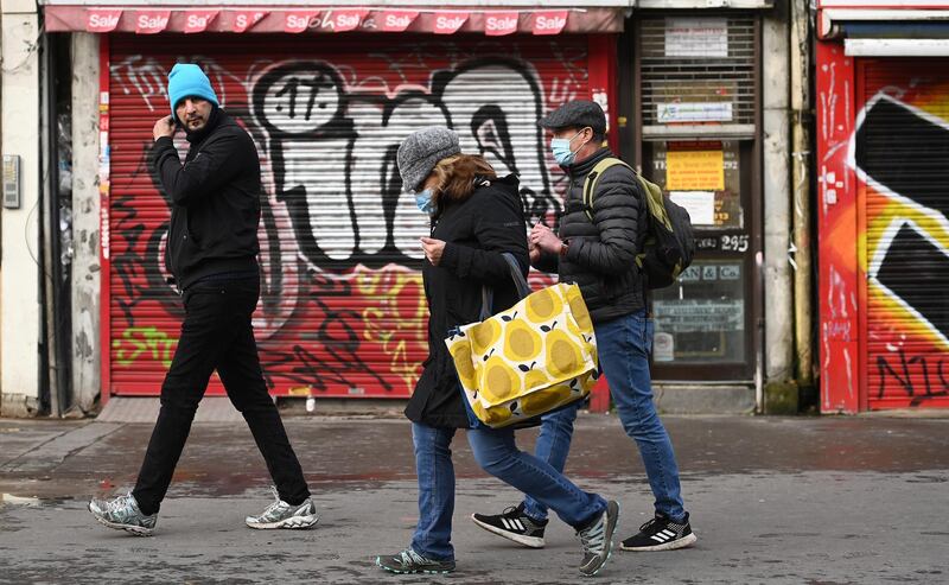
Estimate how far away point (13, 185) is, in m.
10.766
